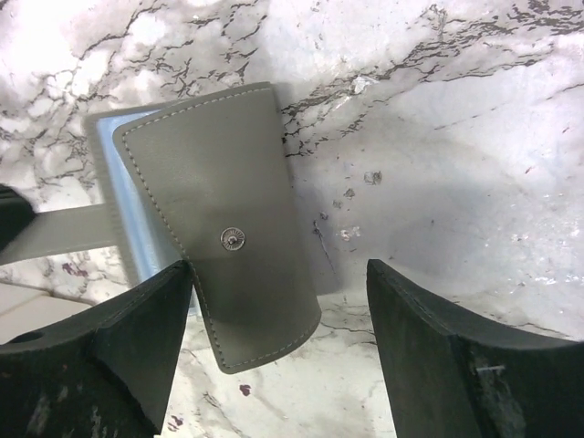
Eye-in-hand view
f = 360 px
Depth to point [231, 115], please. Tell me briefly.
The depth of point [231, 115] is 13.3 cm.
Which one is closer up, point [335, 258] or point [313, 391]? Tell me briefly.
The nearer to the camera, of point [335, 258] and point [313, 391], is point [335, 258].
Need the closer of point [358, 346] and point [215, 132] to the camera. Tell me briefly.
Of point [358, 346] and point [215, 132], the one in front from the camera's view is point [215, 132].
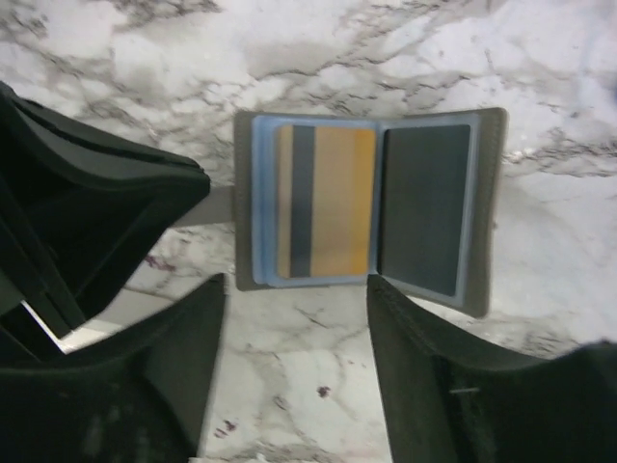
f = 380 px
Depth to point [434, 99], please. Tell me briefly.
The depth of point [434, 99] is 21.7 cm.
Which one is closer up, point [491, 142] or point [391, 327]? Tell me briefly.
The nearer to the camera, of point [491, 142] and point [391, 327], is point [391, 327].
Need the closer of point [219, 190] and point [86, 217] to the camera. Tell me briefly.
Of point [219, 190] and point [86, 217], the one in front from the camera's view is point [86, 217].
